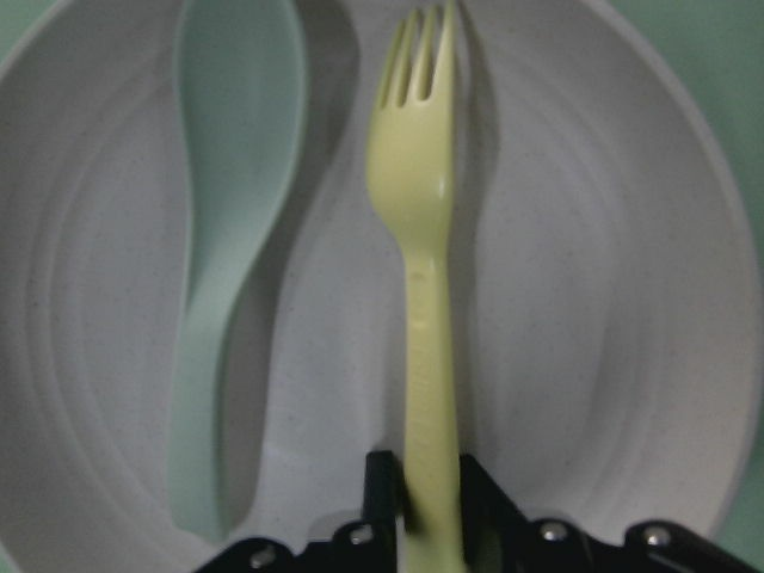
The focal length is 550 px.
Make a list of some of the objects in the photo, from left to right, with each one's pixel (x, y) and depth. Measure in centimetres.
- light green spoon: [241, 82], 14.2 cm
- white plate: [605, 288], 13.9 cm

